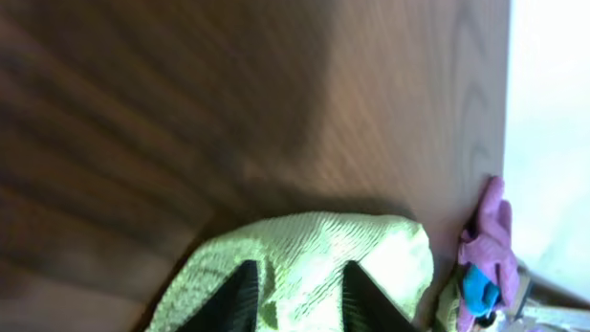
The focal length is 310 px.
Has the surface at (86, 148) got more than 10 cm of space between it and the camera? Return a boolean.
false

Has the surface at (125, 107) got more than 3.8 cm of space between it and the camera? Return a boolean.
true

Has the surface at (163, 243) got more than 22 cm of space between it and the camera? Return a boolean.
false

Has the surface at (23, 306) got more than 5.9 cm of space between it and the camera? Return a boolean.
true

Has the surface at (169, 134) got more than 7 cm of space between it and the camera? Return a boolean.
true

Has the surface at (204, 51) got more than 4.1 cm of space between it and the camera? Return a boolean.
true

